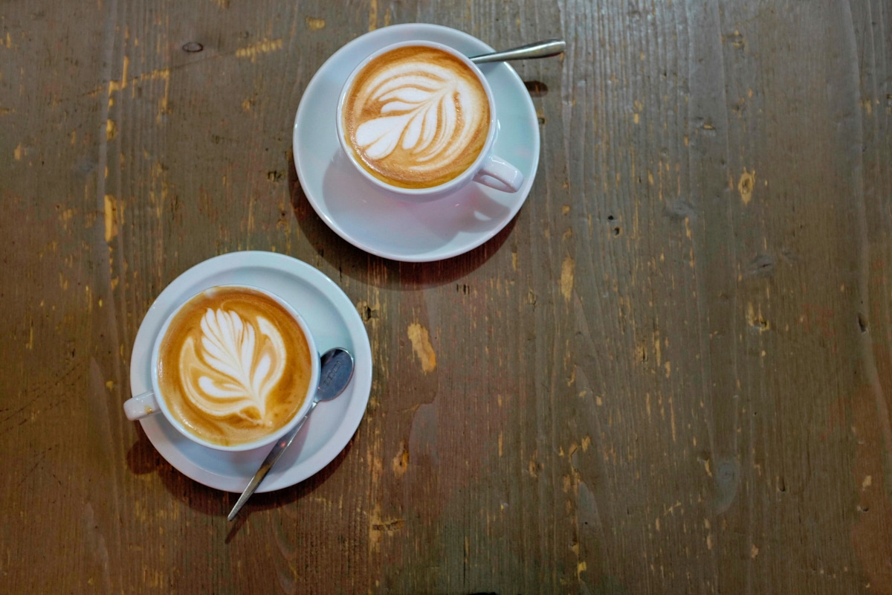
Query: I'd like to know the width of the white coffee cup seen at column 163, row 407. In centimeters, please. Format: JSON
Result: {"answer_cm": 10}
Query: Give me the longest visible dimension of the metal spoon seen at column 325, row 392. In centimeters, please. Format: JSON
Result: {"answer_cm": 13}
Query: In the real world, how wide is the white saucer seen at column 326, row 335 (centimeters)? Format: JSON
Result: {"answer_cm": 15}
